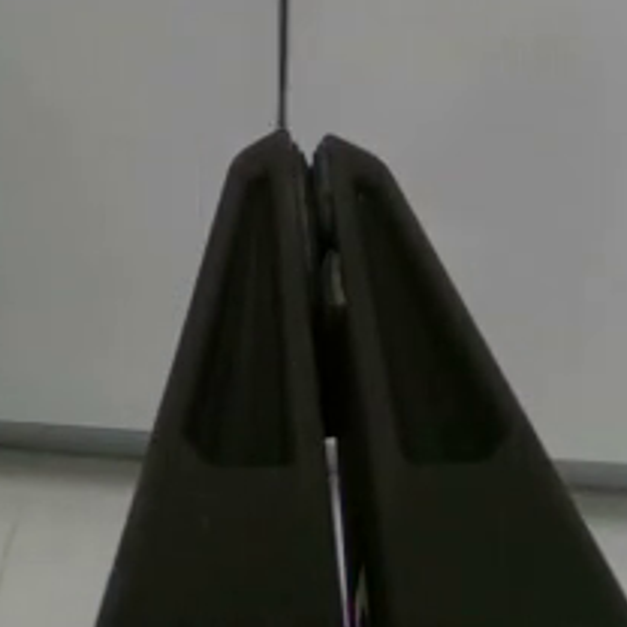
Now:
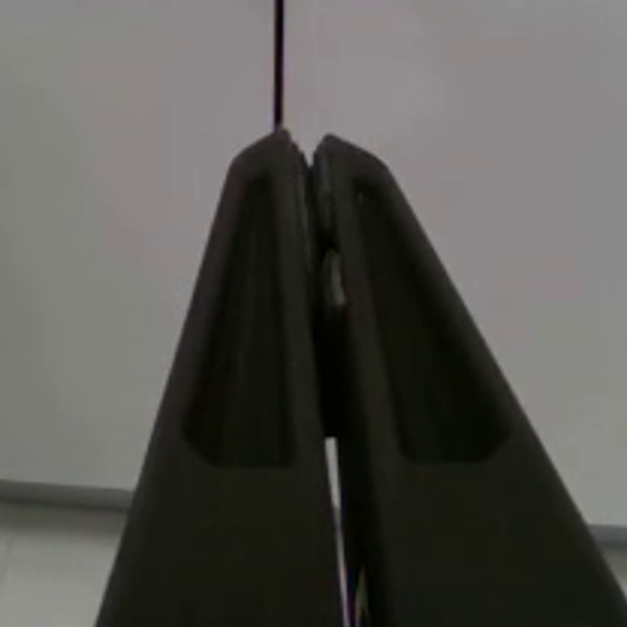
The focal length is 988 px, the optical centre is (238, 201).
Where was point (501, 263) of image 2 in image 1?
[490, 202]
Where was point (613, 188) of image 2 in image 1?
[592, 129]
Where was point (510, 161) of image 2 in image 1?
[497, 103]
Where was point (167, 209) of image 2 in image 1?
[180, 151]
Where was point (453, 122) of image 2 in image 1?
[444, 65]
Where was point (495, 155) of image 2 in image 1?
[483, 97]
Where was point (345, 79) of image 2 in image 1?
[345, 25]
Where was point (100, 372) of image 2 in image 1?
[115, 312]
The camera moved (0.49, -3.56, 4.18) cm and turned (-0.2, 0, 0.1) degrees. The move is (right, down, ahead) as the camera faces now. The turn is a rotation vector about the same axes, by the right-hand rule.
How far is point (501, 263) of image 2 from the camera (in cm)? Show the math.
In image 1: (490, 202)
Lens distortion: small
Corrected for the turn = (490, 202) rotated by (0.2, 0, -0.1) degrees = (490, 198)
Shift in y = 198 - 263 = -65 px
Pixels from centre = 198 - 201 = -3 px
Depth = (focal length * move down - pixels from centre * move ahead) / shift = (988 * (-3.56) - (-3) * 4.18) / (-65) = (-3517.28 - (-12.54)) / (-65) = -3504.74 / (-65) = 53.9 cm
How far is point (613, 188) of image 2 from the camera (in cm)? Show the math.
In image 1: (592, 129)
Lens distortion: small
Corrected for the turn = (592, 129) rotated by (0.2, 0, -0.1) degrees = (592, 125)
Shift in y = 125 - 188 = -63 px
Pixels from centre = 125 - 201 = -76 px
Depth = (focal length * move down - pixels from centre * move ahead) / shift = (988 * (-3.56) - (-76) * 4.18) / (-63) = (-3517.28 - (-317.68)) / (-63) = -3199.6 / (-63) = 50.8 cm
